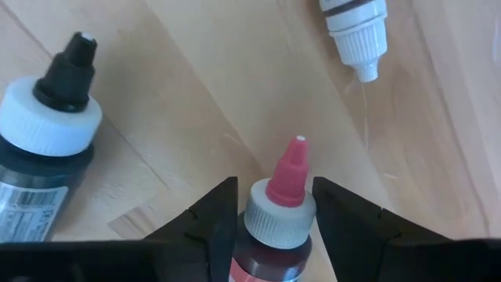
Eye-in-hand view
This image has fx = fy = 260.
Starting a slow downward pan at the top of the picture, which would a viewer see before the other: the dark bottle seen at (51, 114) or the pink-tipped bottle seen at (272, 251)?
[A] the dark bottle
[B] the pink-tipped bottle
[A]

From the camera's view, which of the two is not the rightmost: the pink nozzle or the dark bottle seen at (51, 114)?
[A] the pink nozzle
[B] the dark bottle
[B]

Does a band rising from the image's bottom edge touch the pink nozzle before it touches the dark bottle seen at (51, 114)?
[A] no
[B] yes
[B]

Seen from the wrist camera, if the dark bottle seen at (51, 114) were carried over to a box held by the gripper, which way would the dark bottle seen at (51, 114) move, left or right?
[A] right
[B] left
[A]

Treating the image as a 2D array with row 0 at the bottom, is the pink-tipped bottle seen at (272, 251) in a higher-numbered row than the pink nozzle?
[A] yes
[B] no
[B]

